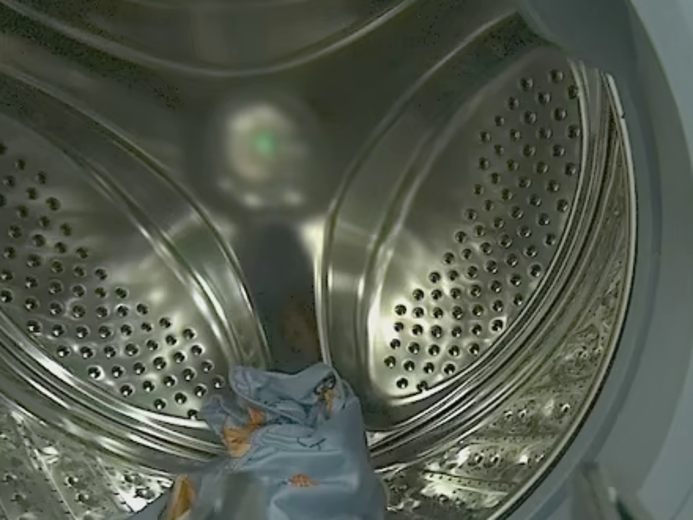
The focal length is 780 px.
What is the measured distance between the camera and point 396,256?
0.573 meters

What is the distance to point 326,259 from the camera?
57.3 cm

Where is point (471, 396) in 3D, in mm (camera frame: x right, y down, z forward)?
(97, 106, 584)

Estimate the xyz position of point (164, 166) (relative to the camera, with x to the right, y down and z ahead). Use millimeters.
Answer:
(-120, -61, 547)

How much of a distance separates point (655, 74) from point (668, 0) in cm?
1.8

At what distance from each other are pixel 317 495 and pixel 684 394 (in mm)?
253

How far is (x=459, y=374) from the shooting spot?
1.932 feet

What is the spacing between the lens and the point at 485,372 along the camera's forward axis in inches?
22.84

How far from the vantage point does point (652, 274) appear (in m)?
0.227

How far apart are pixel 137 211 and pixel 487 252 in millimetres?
243

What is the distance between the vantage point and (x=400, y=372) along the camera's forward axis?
1.952 feet

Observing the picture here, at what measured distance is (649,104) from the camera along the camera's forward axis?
20.1 centimetres

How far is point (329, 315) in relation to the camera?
584 millimetres

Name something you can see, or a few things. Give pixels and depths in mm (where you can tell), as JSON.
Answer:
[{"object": "drum", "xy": [142, 122]}, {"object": "grey gasket", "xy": [692, 202], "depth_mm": 199}, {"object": "clothes", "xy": [293, 468], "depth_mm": 436}]
